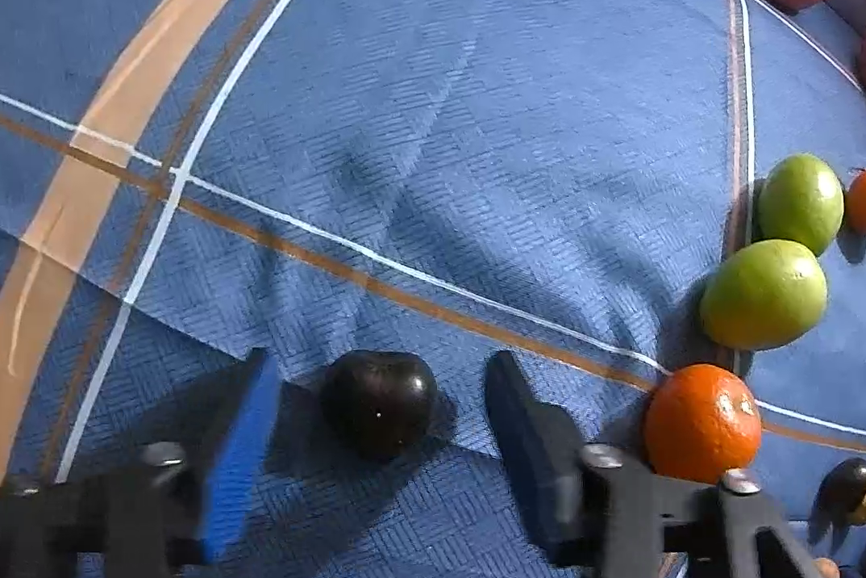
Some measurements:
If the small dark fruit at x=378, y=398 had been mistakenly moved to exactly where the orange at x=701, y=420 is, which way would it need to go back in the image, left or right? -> Left.
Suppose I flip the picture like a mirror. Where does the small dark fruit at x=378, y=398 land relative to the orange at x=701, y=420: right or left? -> Right.
